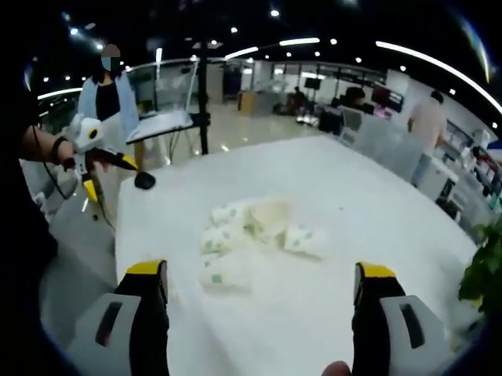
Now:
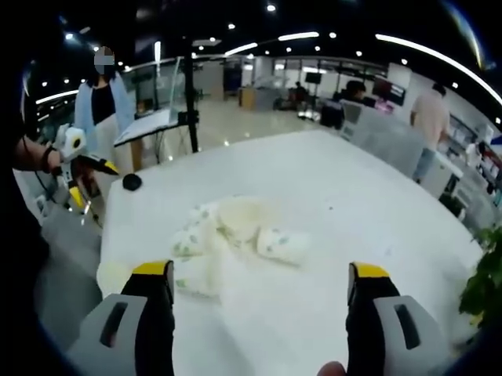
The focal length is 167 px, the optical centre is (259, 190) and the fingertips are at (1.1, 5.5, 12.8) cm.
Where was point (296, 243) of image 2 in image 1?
[319, 238]
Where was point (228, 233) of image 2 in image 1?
[258, 230]
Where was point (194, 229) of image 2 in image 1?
[226, 227]
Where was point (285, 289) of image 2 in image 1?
[310, 280]
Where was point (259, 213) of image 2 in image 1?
[287, 211]
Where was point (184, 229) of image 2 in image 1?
[214, 226]
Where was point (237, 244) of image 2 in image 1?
[265, 239]
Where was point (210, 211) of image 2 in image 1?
[238, 210]
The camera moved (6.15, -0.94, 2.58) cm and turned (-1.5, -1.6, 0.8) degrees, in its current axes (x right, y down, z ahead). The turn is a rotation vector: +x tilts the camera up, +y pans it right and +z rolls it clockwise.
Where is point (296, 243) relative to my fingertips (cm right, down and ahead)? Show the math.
Match in image 1: (319, 238)
Lens distortion: too large to triangulate
Depth by eye ≈ 26.1 cm
Right of the camera ≈ 6.1 cm
Down from the camera ≈ 8.9 cm
Offset = (right, down, depth) - fingertips = (6.1, 8.9, 26.1) - (1.1, 5.5, 12.8) = (5.0, 3.4, 13.3) cm
Between the fingers? no
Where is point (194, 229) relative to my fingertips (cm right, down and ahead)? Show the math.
Match in image 1: (226, 227)
Lens distortion: too large to triangulate
Depth by eye ≈ 26.3 cm
Right of the camera ≈ -11.0 cm
Down from the camera ≈ 6.8 cm
Offset = (right, down, depth) - fingertips = (-11.0, 6.8, 26.3) - (1.1, 5.5, 12.8) = (-12.1, 1.3, 13.5) cm
Between the fingers? no
